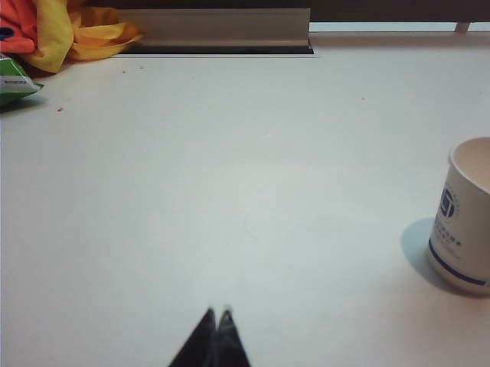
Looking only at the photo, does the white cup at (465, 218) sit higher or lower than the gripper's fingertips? higher
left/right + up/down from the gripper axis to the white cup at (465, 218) 13.4 centimeters to the right, 3.8 centimeters down
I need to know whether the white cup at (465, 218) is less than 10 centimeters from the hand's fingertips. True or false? false
